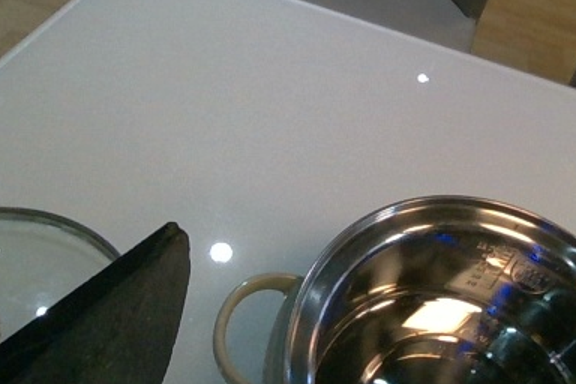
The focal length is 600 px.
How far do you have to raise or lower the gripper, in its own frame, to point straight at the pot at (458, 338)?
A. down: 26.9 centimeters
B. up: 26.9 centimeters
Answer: A. down: 26.9 centimeters
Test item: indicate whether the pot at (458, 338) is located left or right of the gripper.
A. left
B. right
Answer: B. right
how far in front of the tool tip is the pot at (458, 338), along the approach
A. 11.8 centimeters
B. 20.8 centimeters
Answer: B. 20.8 centimeters
